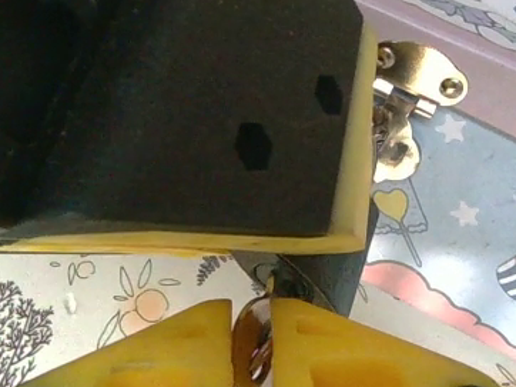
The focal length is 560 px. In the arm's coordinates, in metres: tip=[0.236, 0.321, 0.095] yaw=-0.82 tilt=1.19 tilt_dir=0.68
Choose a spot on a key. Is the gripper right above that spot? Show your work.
Key: pixel (243, 343)
Spot straight below the gripper: (250, 329)
Error right in the picture ≈ 0.000 m
Error up in the picture ≈ -0.001 m
Picture right, in the arm's axes = (cos(yaw), sin(yaw)) = (cos(-0.82), sin(-0.82)) = (0.682, -0.731)
Picture up, in the arm's axes = (-sin(yaw), cos(yaw)) = (0.731, 0.682)
Move = error right · picture right + error up · picture up = 0.000 · (0.682, -0.731) + (-0.001) · (0.731, 0.682) = (-0.001, -0.001) m
Target = tip + move = (0.236, 0.321) + (-0.001, -0.001) = (0.235, 0.320) m
Length of the move = √((-0.001)² + (-0.001)²) = 0.001 m
Lined up (within 0.02 m)? 0.001 < 0.02, so yes
